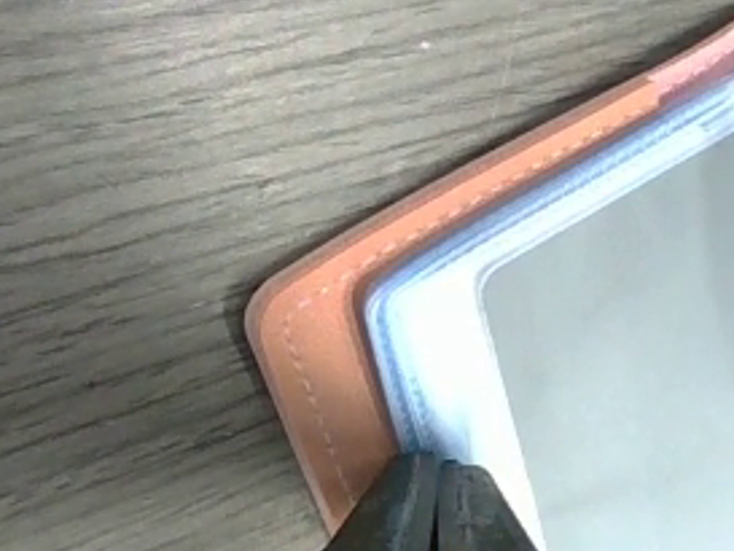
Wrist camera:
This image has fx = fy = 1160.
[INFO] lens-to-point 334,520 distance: 14.3 cm.
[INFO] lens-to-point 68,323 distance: 12.0 cm.
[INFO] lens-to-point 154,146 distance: 11.7 cm.
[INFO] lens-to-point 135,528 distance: 13.4 cm.
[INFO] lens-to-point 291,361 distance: 13.1 cm.
